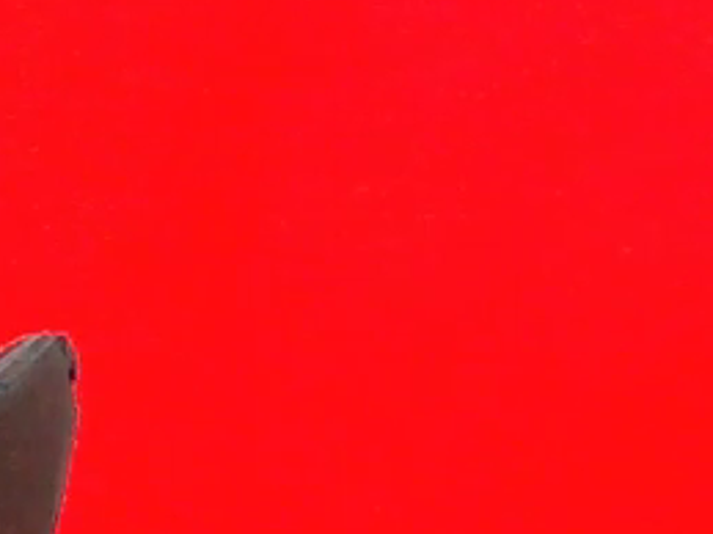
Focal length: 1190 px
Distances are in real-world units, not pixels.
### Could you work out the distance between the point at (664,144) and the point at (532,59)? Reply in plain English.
Measured in 3D, the distance from the point at (664,144) to the point at (532,59) is 3.8 cm.

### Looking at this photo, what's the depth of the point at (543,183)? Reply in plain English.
Seen from the camera, the point at (543,183) lies at a depth of 27.6 cm.

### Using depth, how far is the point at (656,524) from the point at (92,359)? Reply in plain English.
From the point at (656,524) to the point at (92,359) it is 13.7 cm.

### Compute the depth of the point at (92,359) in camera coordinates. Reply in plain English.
The point at (92,359) sits 29.1 cm from the camera.

